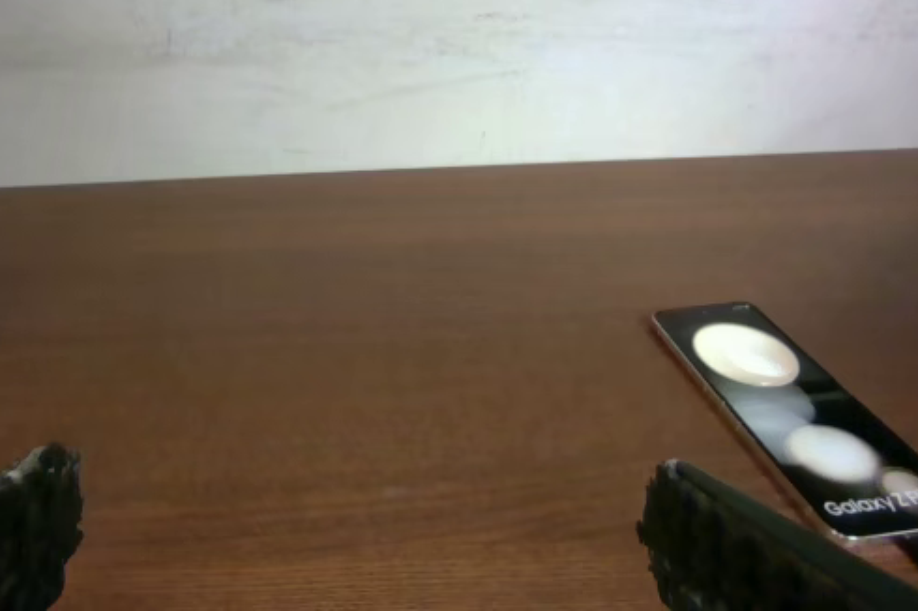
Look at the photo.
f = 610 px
the black phone at (866, 482) horizontal side vs hand:
right
fingertip plane to the black phone at (866, 482):
6 inches
